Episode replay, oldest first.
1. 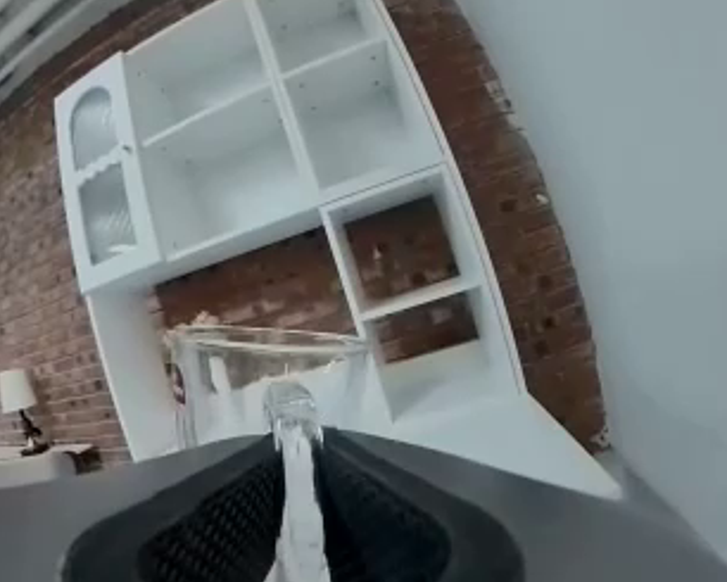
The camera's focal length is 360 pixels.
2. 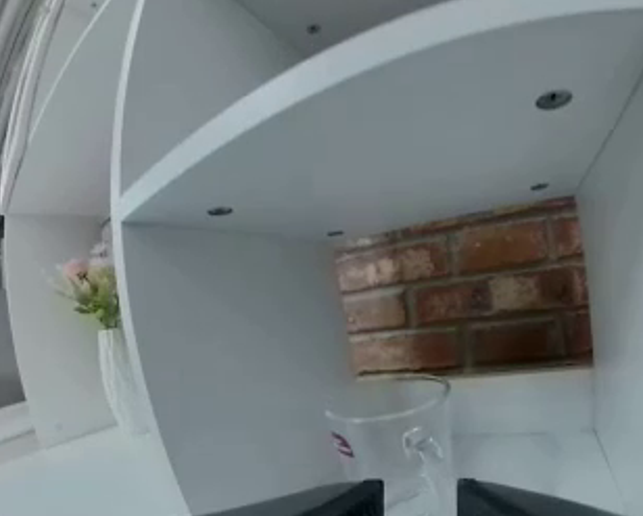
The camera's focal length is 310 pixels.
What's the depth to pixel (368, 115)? 0.123 meters
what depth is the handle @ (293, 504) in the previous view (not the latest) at 0.104 meters
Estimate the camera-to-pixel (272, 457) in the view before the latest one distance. 0.097 meters
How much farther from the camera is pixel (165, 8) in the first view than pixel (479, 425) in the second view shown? 0.819 meters
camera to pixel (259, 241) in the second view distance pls 0.277 meters
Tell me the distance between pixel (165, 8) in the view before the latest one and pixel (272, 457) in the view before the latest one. 1.767 meters
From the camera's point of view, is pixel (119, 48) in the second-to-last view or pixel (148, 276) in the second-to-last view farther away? pixel (119, 48) in the second-to-last view
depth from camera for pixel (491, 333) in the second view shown 0.341 meters
